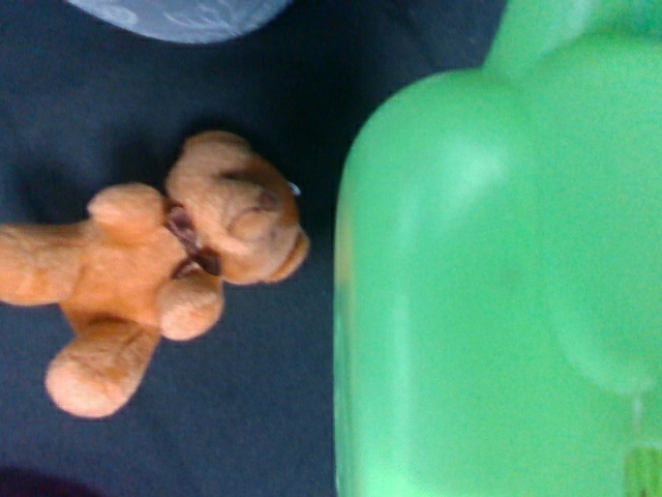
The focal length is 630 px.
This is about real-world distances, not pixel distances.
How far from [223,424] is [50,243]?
0.110m

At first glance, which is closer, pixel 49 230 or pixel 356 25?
pixel 49 230

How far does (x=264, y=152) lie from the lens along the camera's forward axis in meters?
0.280

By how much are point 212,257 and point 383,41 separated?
4.85 inches

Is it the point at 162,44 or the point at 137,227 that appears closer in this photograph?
the point at 137,227

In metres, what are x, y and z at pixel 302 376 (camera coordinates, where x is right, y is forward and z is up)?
(-0.013, 0.279, -0.056)

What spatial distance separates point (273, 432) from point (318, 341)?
4.5cm

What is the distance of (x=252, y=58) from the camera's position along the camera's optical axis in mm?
280

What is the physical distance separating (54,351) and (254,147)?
0.418 ft

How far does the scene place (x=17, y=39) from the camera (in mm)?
283

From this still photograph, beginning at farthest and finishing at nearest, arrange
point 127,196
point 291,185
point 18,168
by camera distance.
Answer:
point 18,168
point 291,185
point 127,196

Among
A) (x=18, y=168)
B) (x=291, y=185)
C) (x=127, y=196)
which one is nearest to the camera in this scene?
(x=127, y=196)

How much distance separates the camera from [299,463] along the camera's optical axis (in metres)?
0.279

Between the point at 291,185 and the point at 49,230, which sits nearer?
the point at 49,230

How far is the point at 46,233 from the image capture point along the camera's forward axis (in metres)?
0.225

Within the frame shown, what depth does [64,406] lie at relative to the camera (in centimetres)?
22.0

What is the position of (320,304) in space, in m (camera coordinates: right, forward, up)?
(-0.005, 0.279, -0.024)

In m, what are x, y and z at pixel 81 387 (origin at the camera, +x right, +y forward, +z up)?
(-0.085, 0.215, -0.047)

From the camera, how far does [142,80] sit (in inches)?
11.09

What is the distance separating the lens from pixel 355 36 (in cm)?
27.9

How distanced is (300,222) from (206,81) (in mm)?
75

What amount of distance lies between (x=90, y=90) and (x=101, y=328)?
4.45 inches

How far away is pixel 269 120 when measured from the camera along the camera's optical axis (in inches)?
11.01
